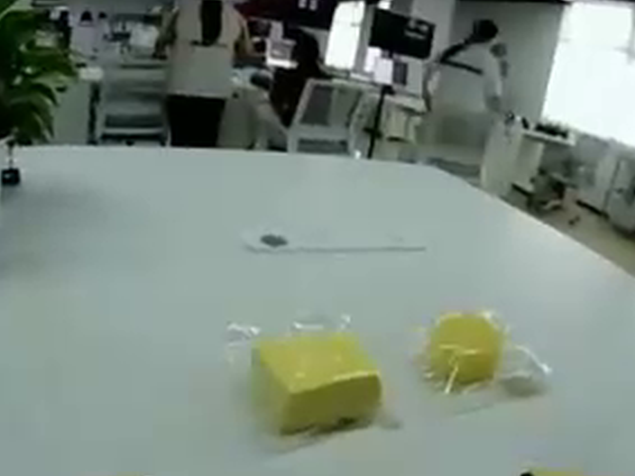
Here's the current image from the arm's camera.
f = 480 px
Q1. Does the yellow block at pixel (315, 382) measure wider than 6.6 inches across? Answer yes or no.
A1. No

